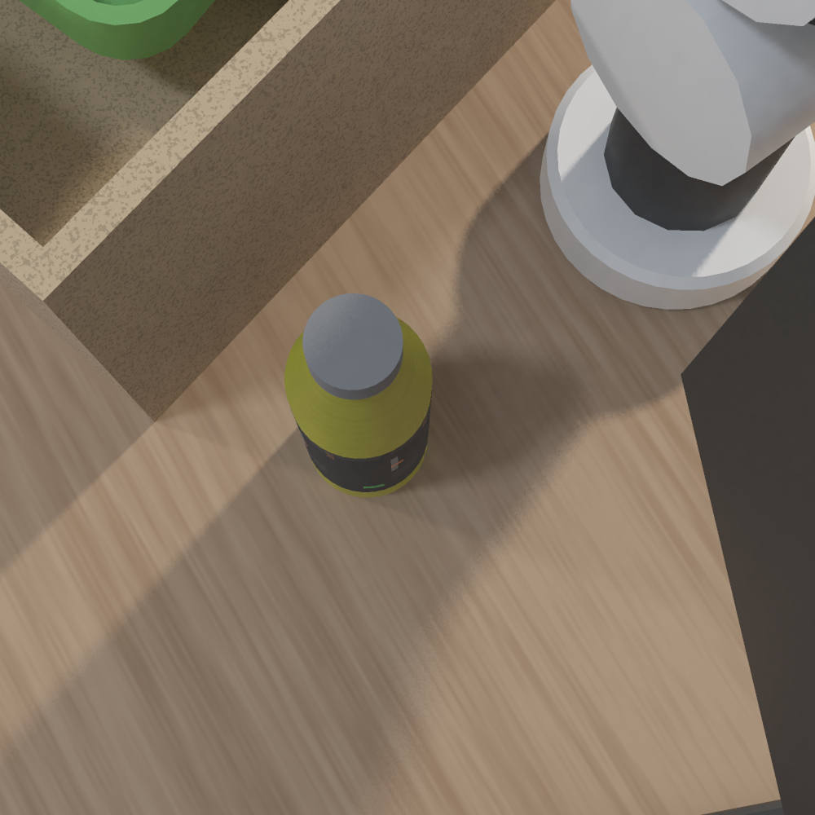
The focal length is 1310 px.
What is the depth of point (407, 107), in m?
0.52
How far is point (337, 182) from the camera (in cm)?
51.3
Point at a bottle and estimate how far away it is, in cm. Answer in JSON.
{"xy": [360, 395], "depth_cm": 39.7}
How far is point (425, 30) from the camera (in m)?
0.47
